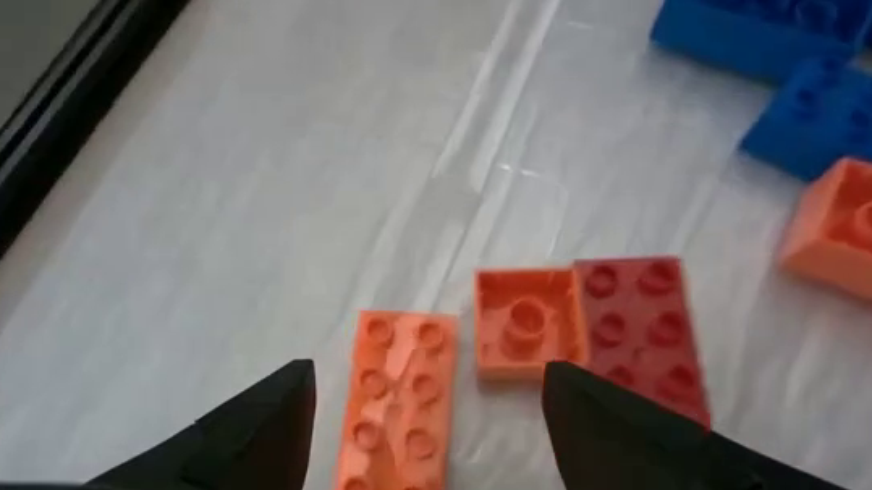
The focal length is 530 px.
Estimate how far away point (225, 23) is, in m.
0.266
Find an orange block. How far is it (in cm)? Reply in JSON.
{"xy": [390, 471], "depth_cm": 15.2}
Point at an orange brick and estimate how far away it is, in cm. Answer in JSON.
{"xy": [528, 317], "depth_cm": 16.2}
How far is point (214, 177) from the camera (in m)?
0.230
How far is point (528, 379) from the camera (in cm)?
17.7
